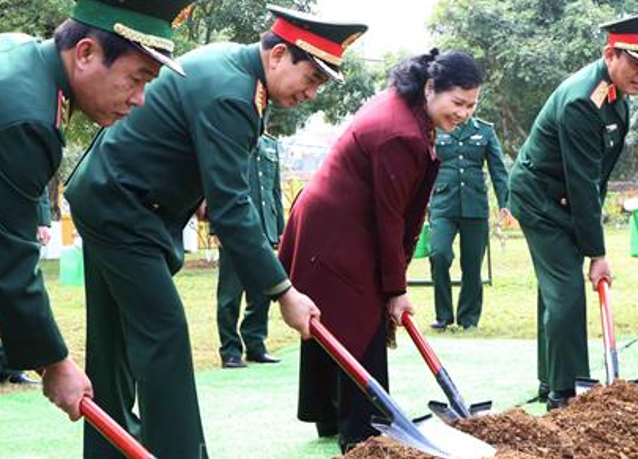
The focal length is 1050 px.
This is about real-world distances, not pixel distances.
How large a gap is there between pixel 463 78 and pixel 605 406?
1485 millimetres

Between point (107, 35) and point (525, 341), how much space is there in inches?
241

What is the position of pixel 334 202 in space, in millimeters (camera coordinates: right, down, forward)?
(66, -110, 4311)

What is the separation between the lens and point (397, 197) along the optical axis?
4153mm

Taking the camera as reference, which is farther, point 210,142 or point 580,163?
point 580,163

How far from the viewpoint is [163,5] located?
2849 mm

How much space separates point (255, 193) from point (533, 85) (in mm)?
16842

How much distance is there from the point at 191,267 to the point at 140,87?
1680cm

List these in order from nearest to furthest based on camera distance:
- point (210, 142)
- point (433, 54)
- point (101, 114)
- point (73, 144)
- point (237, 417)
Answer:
point (101, 114) → point (210, 142) → point (433, 54) → point (237, 417) → point (73, 144)

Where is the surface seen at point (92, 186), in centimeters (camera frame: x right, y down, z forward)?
(-79, -15, 372)

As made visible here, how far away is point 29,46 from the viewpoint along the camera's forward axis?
8.88 feet

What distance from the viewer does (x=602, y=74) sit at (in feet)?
15.6

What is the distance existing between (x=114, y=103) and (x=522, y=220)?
2840 millimetres

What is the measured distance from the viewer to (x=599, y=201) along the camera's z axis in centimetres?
488

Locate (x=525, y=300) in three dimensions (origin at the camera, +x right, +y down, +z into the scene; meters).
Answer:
(2.39, 0.82, 11.98)

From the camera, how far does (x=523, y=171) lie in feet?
17.1

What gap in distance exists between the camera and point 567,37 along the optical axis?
2320 centimetres

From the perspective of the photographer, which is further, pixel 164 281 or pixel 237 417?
pixel 237 417

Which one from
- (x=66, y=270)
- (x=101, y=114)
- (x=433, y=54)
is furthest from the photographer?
(x=66, y=270)

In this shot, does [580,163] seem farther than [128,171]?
Yes

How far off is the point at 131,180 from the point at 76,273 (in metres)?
9.94

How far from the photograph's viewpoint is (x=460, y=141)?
9.65 m

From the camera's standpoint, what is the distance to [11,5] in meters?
14.8
